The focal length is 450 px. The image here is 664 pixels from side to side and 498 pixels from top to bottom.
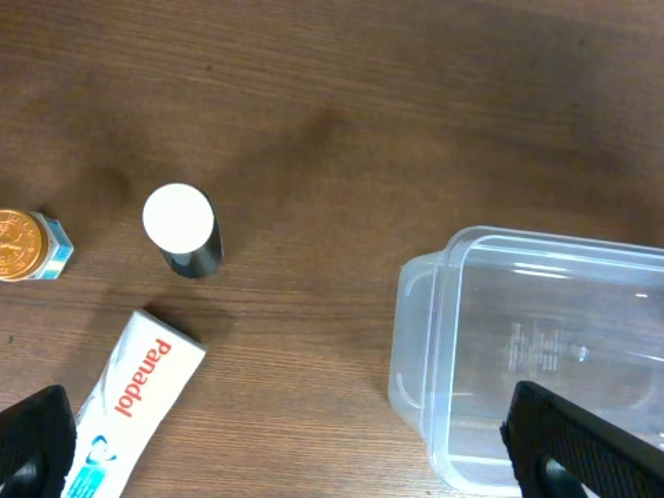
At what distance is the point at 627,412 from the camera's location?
35.8 cm

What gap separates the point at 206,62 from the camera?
31.1cm

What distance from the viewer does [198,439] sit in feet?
0.95

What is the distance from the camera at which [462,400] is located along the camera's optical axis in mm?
330

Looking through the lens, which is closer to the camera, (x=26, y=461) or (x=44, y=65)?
(x=26, y=461)

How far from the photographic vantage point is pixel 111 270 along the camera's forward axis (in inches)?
11.23

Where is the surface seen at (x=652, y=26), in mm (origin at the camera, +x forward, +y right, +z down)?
(393, 265, -185)

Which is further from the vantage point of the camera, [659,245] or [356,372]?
[659,245]

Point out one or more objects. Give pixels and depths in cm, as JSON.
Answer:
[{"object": "gold-lidded jar", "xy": [14, 245], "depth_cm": 22.9}, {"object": "white cap", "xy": [180, 228], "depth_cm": 19.2}]

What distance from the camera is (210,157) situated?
306 millimetres

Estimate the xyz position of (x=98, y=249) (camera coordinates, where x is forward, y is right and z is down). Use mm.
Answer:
(285, -154, 0)

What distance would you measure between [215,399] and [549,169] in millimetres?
302

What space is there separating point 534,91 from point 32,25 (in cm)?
37.1

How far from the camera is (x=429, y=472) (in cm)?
32.1

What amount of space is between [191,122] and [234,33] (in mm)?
73

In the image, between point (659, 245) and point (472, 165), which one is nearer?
point (472, 165)

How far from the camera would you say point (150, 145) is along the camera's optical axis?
0.976ft

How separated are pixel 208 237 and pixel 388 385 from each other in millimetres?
185
